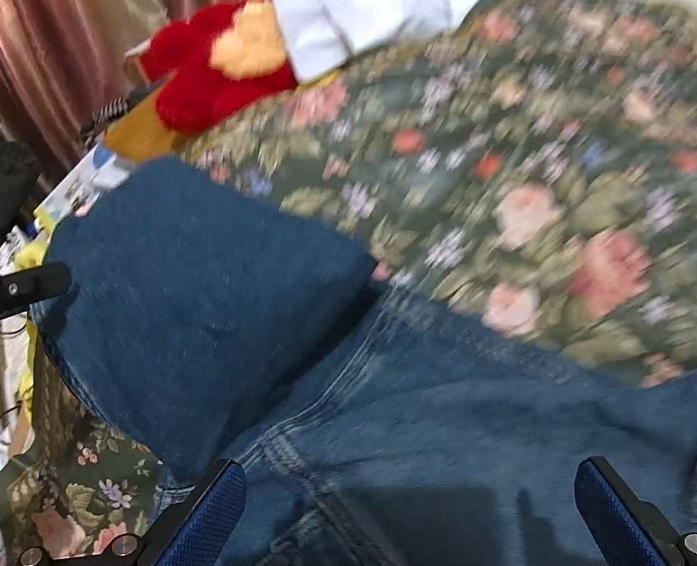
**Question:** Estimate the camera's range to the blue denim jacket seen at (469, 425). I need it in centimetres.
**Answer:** 18.1

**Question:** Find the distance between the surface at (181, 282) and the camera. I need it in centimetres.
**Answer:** 20.2

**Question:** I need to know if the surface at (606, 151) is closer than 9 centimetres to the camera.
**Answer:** no

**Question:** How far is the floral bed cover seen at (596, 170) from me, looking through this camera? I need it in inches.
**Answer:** 8.8

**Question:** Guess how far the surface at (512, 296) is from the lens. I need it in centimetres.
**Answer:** 22.8

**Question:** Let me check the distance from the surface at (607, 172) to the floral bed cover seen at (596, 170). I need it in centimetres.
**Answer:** 0.8

